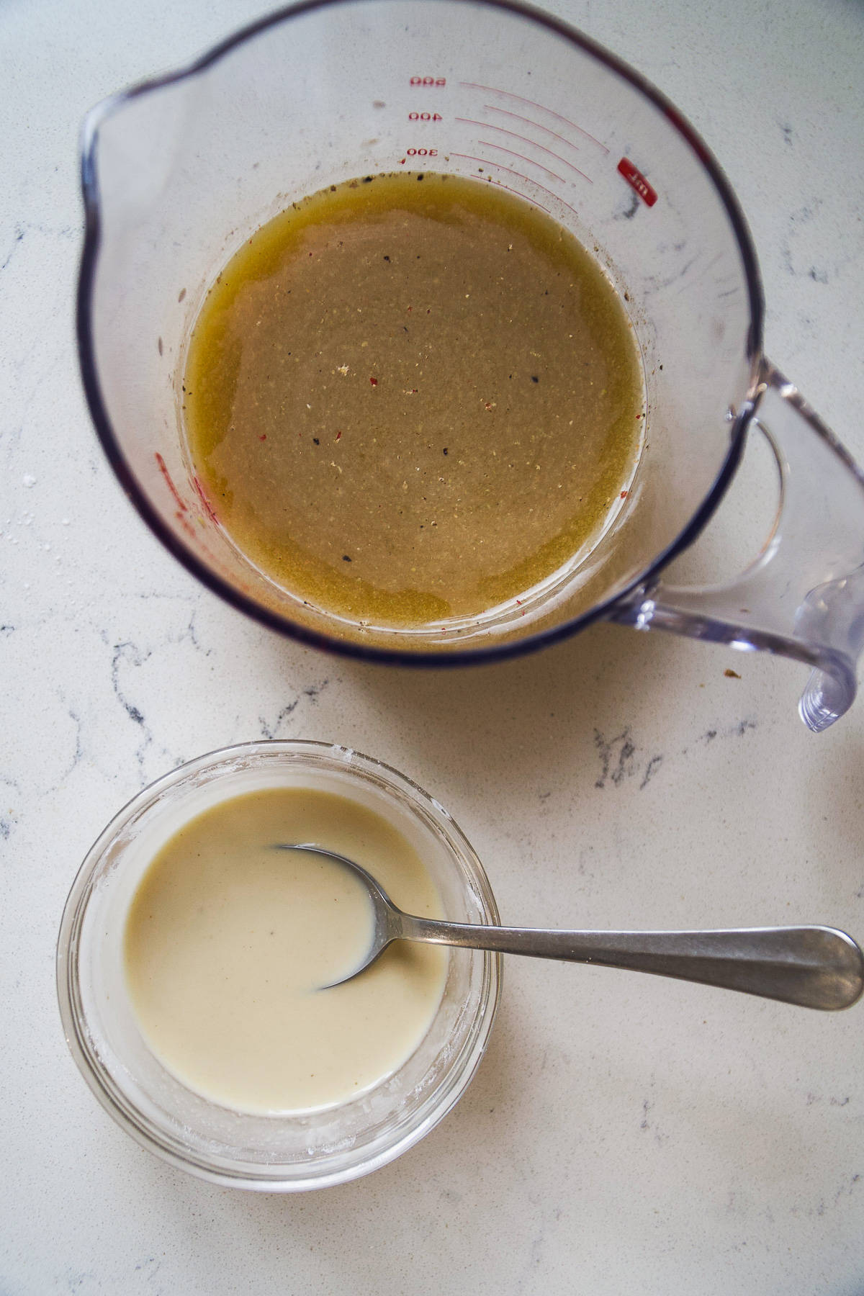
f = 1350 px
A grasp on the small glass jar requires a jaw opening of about 9 cm.
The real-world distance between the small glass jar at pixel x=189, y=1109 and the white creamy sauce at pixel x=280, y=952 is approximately 4 cm.
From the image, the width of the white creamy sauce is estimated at 7 cm.
